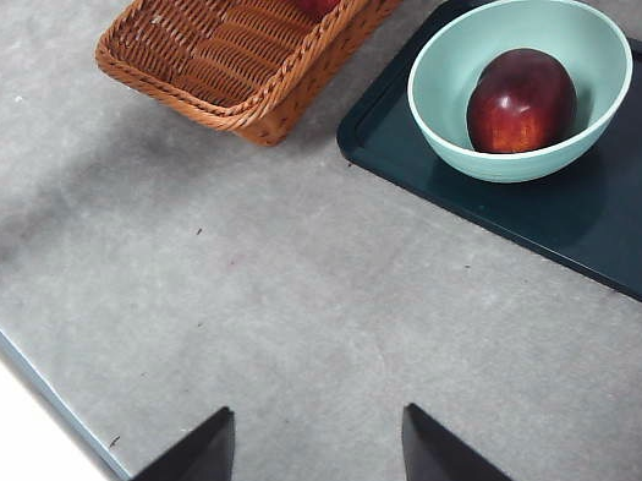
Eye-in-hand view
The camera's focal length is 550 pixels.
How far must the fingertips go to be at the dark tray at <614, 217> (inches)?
10.6 inches.
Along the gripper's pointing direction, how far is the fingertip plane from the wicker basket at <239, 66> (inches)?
15.7 inches.
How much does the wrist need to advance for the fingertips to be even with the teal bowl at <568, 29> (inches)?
10.2 inches.
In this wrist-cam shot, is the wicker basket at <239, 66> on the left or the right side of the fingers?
Left.
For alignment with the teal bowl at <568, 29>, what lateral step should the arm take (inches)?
5.9 inches to the right.
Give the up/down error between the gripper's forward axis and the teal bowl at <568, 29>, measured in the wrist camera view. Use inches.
3.9 inches up.
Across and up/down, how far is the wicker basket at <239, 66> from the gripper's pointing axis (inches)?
2.5 inches to the left and 3.2 inches up.
